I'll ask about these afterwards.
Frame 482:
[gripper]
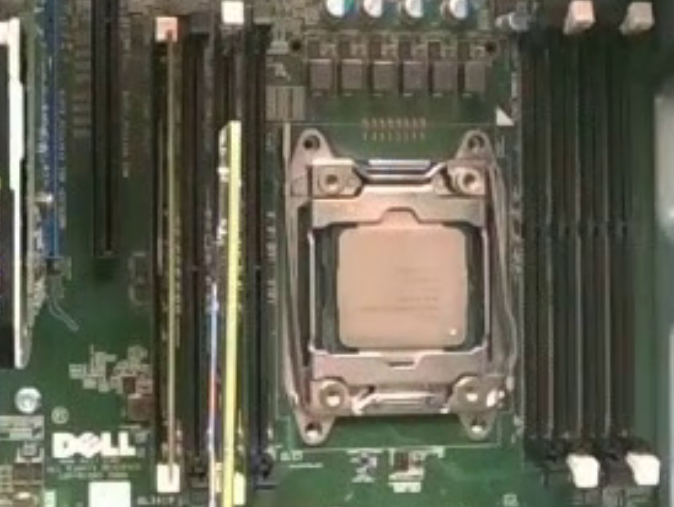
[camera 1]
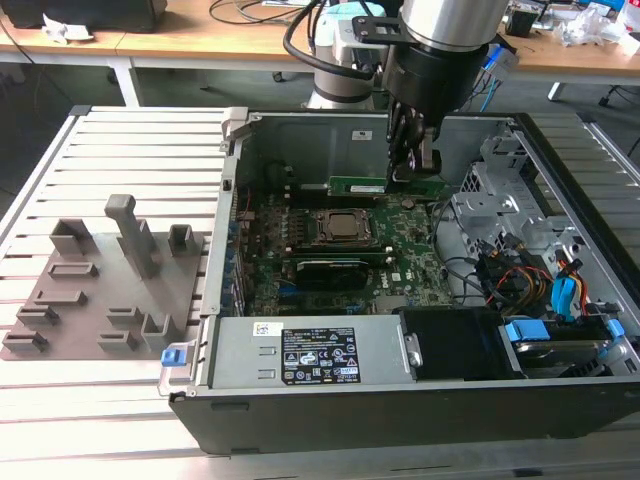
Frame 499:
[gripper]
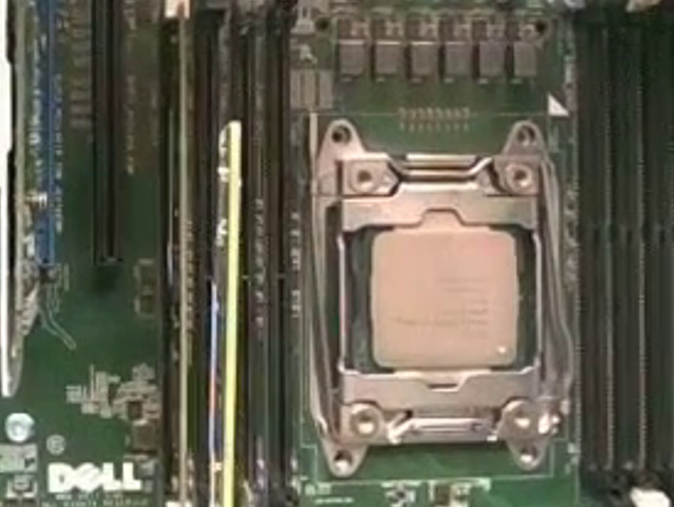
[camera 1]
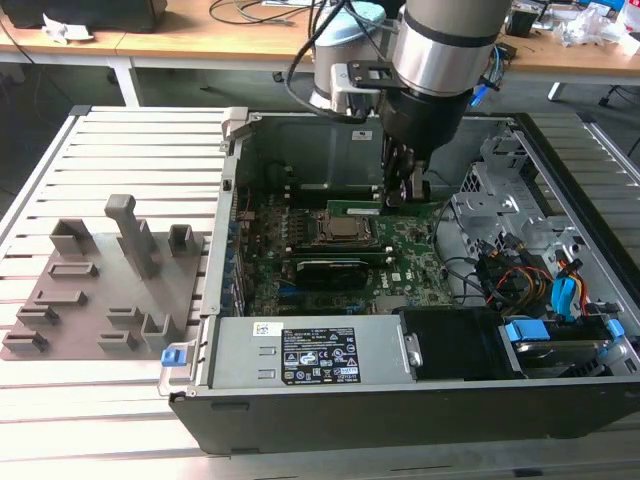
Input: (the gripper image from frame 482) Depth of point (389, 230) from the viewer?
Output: 32.6 cm.
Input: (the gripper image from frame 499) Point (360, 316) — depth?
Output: 28.9 cm.
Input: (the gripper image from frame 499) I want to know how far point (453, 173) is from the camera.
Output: 29.2 cm.
